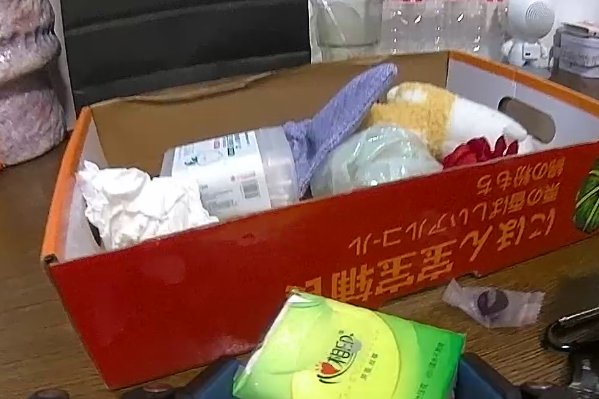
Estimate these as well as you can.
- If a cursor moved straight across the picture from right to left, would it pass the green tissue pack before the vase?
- Yes
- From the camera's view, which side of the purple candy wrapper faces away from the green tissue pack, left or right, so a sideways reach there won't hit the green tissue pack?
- Right
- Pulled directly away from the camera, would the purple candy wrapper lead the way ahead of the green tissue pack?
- Yes
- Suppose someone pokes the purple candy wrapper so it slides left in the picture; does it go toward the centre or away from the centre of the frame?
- Toward the centre
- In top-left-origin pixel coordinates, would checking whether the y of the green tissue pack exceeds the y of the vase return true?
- Yes
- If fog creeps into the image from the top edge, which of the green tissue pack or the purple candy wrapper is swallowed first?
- The purple candy wrapper
